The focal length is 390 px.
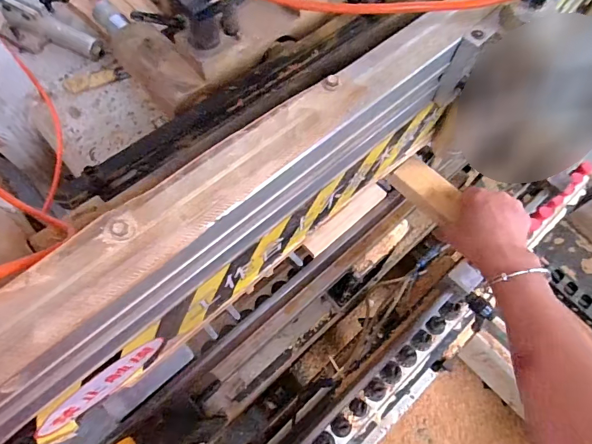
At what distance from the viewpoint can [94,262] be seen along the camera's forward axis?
214 mm

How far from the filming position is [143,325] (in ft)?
0.91

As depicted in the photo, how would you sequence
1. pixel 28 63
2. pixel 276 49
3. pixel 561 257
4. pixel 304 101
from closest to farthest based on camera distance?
pixel 304 101, pixel 276 49, pixel 28 63, pixel 561 257

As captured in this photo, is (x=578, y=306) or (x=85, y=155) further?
(x=578, y=306)

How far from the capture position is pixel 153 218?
22.6 cm

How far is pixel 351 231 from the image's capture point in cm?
50.5

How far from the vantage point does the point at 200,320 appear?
0.35 m

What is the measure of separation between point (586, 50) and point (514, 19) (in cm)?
127.8

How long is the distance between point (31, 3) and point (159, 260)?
29.02 inches

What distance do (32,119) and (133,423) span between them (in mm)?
600

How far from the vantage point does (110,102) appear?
706 mm

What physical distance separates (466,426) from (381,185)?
108.5 cm

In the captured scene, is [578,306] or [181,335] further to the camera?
[578,306]

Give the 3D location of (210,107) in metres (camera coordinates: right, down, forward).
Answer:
(-0.111, -0.150, 0.512)

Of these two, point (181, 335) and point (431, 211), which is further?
point (431, 211)

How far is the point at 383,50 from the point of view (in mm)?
291

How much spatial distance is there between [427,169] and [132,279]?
39.6cm

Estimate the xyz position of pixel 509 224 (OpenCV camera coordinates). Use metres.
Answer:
(0.222, 0.003, 0.407)

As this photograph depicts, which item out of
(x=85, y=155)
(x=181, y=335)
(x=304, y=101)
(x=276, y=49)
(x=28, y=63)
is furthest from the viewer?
(x=28, y=63)

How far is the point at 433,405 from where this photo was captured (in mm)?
1249

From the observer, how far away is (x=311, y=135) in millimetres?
258

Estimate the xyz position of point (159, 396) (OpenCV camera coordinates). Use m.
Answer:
(-0.145, 0.186, 0.417)

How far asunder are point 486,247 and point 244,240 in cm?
24.9
